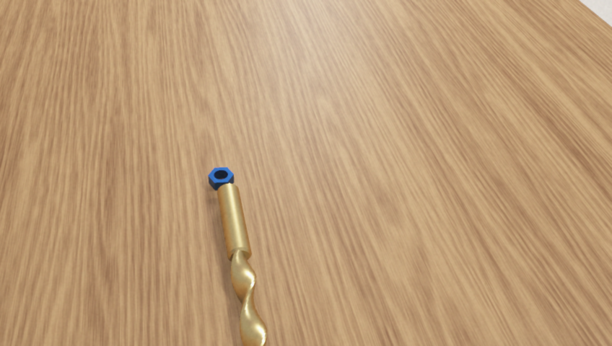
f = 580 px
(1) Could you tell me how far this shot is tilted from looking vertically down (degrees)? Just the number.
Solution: 48
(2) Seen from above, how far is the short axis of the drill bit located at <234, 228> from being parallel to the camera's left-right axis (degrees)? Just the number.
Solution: 15
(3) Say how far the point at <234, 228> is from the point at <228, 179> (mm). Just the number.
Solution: 44
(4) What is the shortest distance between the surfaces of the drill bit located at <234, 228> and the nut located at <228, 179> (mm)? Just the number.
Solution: 6
